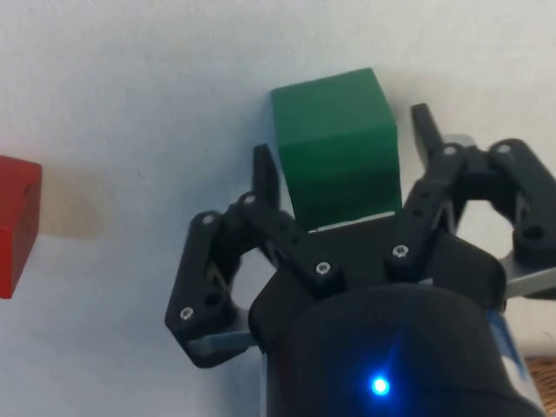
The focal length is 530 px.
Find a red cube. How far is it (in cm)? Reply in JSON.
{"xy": [13, 226], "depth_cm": 23.3}
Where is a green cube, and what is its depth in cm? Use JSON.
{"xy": [334, 129], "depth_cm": 21.0}
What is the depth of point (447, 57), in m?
0.25
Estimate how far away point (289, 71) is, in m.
0.25
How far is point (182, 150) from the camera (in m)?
0.27
